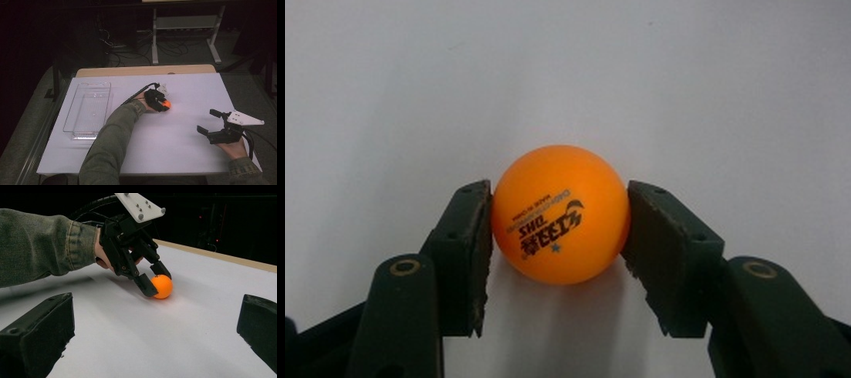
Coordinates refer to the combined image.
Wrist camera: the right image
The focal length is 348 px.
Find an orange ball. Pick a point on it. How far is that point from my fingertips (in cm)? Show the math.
Where the fingertips would meet: pixel (558, 209), depth ≈ 11.4 cm
Orange ball: pixel (561, 212), depth ≈ 7.6 cm
Forward = object depth - fingertip depth = 7.6 - 11.4 = -3.8 cm
Right of the fingertips ≈ -0.2 cm
Down from the fingertips ≈ -0.2 cm
Straight-line distance = √(forward² + right² + down²) = √((-3.8)² + (-0.2)² + (-0.2)²) = 3.8 cm
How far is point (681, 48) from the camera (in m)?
0.149
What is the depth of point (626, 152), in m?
0.134
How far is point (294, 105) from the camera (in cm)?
15.6
